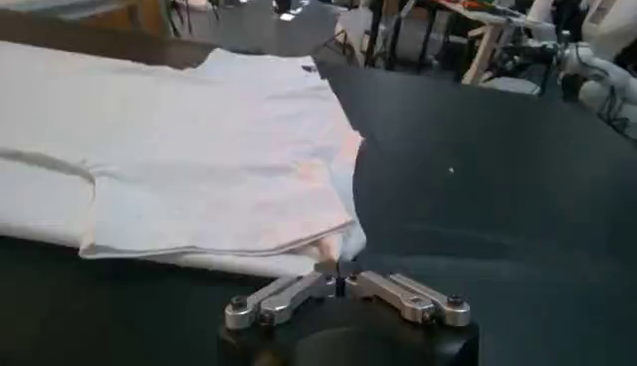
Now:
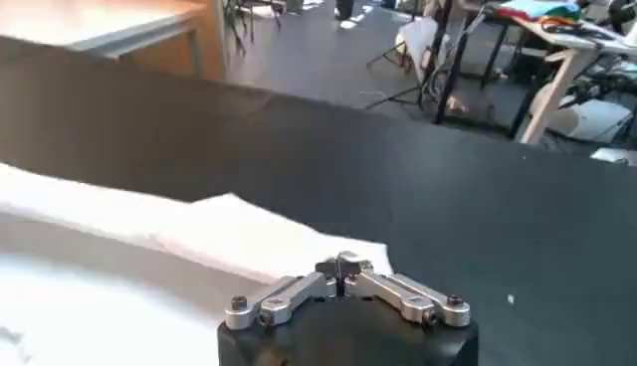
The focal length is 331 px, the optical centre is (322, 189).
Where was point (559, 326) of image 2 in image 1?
[484, 181]
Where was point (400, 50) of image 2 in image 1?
[340, 39]
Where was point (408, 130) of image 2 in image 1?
[358, 72]
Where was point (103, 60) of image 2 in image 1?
[47, 18]
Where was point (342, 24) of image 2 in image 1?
[282, 16]
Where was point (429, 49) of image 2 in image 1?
[367, 33]
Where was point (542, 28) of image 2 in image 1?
[463, 7]
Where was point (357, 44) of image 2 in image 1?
[298, 34]
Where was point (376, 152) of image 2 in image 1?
[333, 85]
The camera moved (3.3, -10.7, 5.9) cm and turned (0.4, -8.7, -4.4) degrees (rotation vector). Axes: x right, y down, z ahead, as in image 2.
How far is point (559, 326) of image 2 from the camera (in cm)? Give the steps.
In image 1: (484, 181)
Lens distortion: small
Corrected for the turn = (484, 181) rotated by (-0.4, 8.7, 4.4) degrees = (552, 198)
Shift in y = 198 - 326 = -128 px
Pixels from centre = 198 - 189 = 9 px
Depth = (focal length · move down - pixels from centre · move ahead) / shift = (331 · (-10.7) - 9 · 5.9) / (-128) = (-3541.7 - 53.1) / (-128) = -3594.8 / (-128) = 28.1 cm
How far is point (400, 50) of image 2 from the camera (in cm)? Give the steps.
In image 1: (340, 39)
Lens distortion: small
Corrected for the turn = (340, 39) rotated by (-0.4, 8.7, 4.4) degrees = (403, 42)
Shift in y = 42 - 50 = -8 px, too small to triangulate
Depth ≈ 346.2 cm
